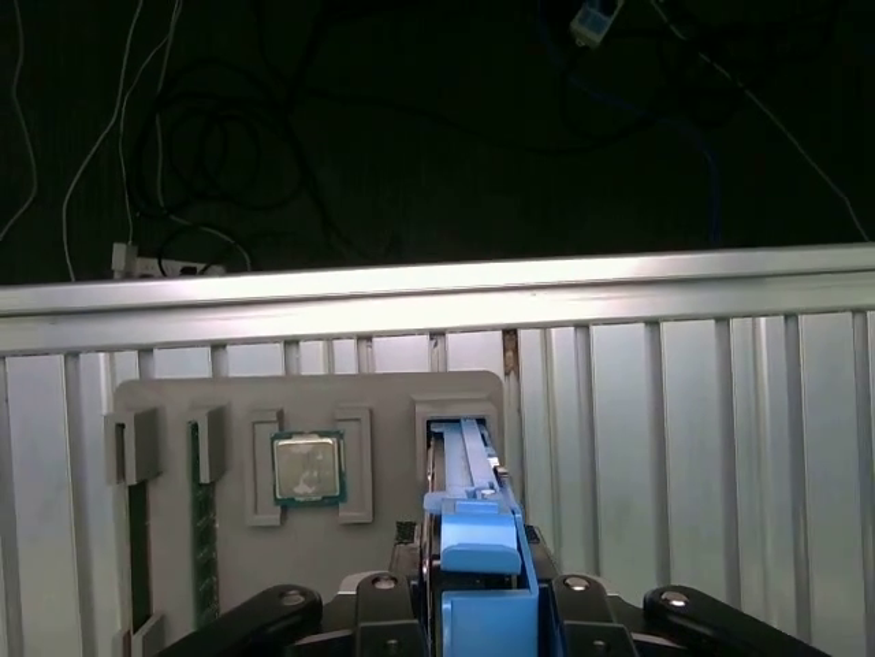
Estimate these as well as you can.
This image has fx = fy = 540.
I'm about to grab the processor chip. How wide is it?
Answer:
3.5 centimeters
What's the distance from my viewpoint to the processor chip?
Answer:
27.4 centimeters
